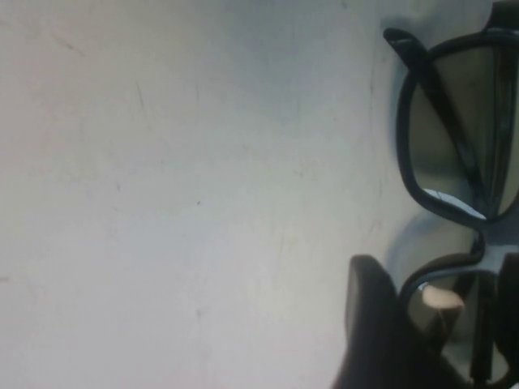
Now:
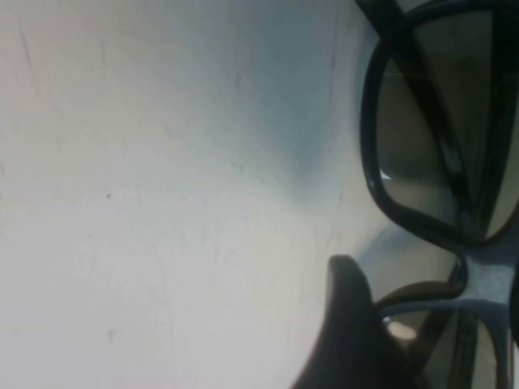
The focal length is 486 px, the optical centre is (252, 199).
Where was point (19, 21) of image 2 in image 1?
[135, 73]
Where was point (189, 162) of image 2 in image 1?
[262, 171]
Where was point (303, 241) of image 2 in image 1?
[352, 227]
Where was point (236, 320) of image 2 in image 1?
[300, 294]
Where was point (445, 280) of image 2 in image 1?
[467, 251]
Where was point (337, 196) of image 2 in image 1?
[378, 190]
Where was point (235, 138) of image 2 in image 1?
[297, 151]
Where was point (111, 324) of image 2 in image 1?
[202, 302]
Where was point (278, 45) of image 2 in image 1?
[329, 78]
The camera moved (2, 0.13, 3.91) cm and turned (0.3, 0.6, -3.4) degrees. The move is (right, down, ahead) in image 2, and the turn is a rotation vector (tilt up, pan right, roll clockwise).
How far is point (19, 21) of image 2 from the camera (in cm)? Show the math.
Match in image 1: (135, 73)
Lens distortion: small
With the camera's turn undone = (135, 73) rotated by (-0.3, -0.6, 3.4) degrees = (137, 69)
Parallax in x = 137 − 19 = 118 px
Pixels from centre = 137 − 252 = -115 px
Depth = (focal length × move right − pixels from centre × move ahead) / parallax = (486 × 2 − (-115) × 3.91) / 118 = (972 − (-449.65)) / 118 = 1421.65 / 118 = 12.0 cm
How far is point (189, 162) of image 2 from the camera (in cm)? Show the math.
Match in image 1: (262, 171)
Lens distortion: small
With the camera's turn undone = (262, 171) rotated by (-0.3, -0.6, 3.4) degrees = (258, 174)
Parallax in x = 258 − 189 = 69 px
Pixels from centre = 258 − 252 = 6 px
Depth = (focal length × move right − pixels from centre × move ahead) / parallax = (486 × 2 − 6 × 3.91) / 69 = (972 − 23.46) / 69 = 948.54 / 69 = 13.7 cm
